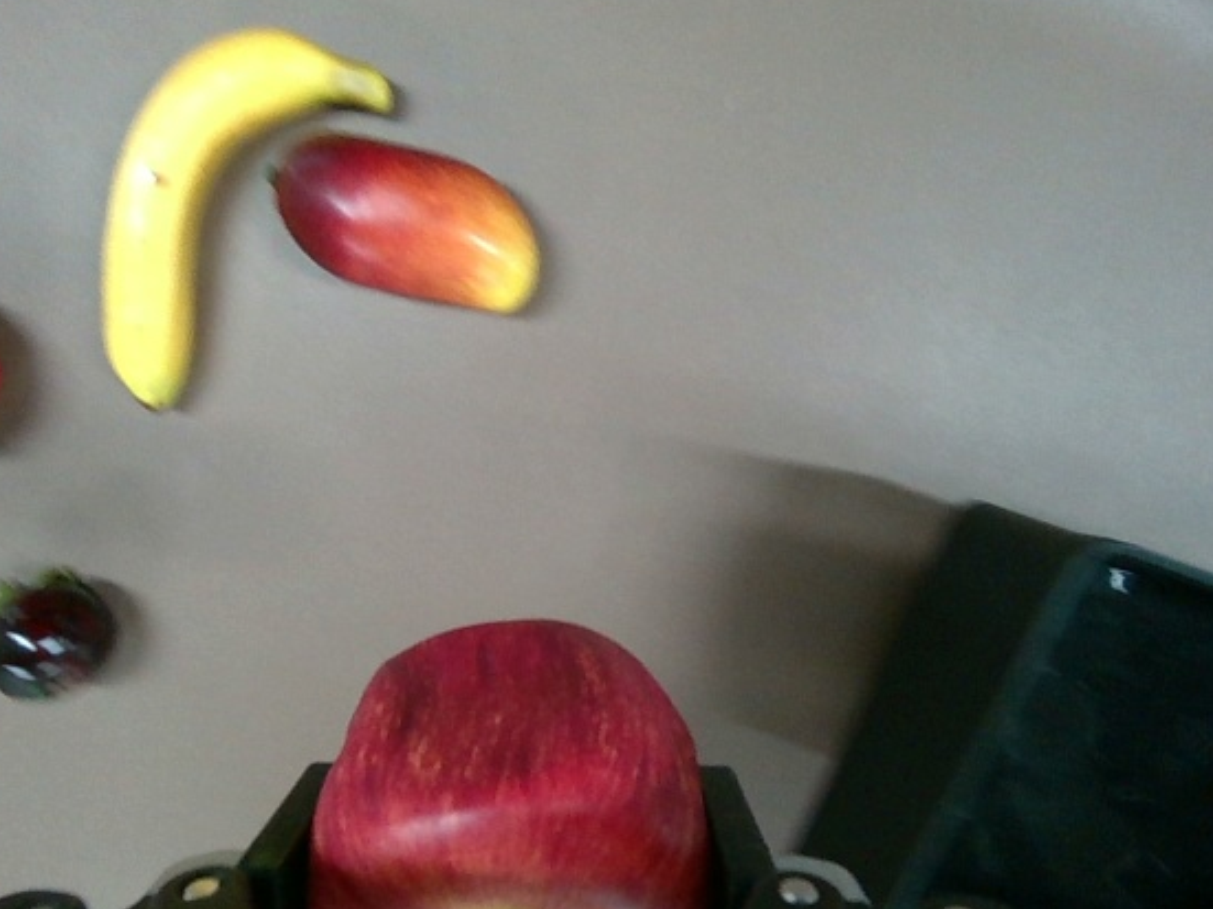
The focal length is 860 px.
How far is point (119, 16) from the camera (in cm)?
39.3
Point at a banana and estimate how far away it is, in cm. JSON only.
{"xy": [254, 80], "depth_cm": 36.9}
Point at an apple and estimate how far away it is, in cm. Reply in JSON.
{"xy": [509, 872], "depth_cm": 11.1}
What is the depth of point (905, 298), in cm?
42.0
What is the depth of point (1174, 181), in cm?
40.8
